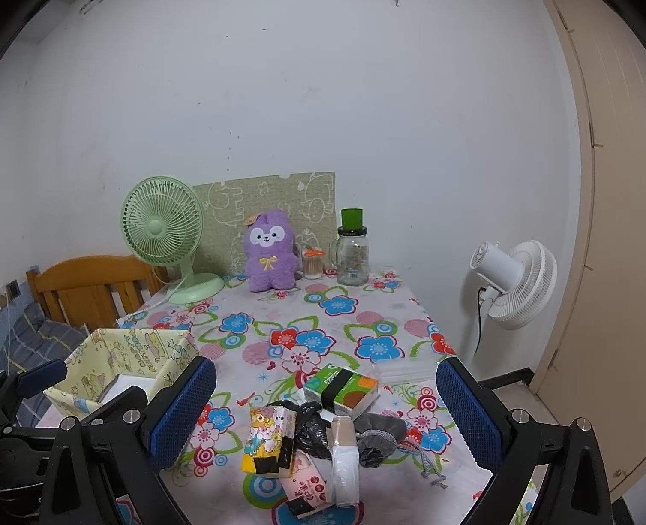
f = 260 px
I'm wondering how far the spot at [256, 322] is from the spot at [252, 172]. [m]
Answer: Approximately 0.43 m.
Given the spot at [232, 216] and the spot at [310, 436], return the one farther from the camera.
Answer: The spot at [232, 216].
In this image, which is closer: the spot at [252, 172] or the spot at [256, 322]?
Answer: The spot at [256, 322].
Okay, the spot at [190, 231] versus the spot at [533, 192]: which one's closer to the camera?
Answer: The spot at [190, 231].
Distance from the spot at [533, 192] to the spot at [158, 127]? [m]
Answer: Approximately 1.30 m.
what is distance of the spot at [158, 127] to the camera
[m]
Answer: Approximately 0.62 m.
